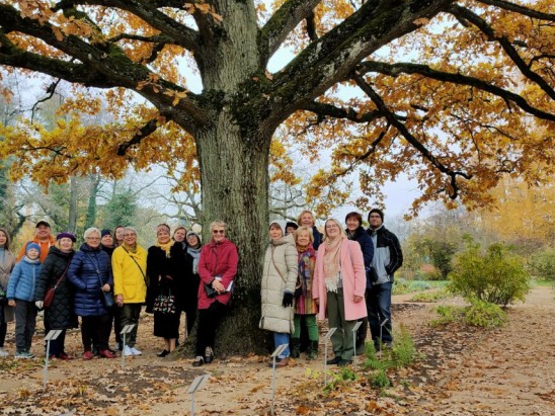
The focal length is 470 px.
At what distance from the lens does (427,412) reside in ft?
14.8

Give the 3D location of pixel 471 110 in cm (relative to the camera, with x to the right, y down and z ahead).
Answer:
(369, -184, 951)

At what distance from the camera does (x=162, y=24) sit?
663 cm

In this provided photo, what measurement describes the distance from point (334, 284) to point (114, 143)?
5.30 metres

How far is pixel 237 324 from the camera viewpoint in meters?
6.45

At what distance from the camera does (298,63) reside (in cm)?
641

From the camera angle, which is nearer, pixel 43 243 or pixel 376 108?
pixel 43 243

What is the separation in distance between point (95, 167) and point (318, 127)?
5413 mm

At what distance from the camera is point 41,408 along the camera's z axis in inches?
173

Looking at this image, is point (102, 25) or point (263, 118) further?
point (102, 25)

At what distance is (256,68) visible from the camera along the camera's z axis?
7032 millimetres

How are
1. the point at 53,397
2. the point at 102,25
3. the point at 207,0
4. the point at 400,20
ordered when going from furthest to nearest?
1. the point at 102,25
2. the point at 207,0
3. the point at 400,20
4. the point at 53,397

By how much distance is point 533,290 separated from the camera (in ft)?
71.5

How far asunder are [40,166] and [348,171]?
7.17 metres

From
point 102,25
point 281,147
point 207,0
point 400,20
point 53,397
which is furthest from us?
point 281,147

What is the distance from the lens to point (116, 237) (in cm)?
778

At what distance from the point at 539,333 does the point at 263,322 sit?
665 centimetres

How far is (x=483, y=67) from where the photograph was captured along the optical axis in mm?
8628

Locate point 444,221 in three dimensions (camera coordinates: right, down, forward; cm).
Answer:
(1290, 109, 3788)

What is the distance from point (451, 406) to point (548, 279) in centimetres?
2619

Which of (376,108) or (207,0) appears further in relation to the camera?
(376,108)

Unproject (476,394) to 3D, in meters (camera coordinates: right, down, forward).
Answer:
(2.15, 2.03, 5.19)

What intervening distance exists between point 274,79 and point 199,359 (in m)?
3.91
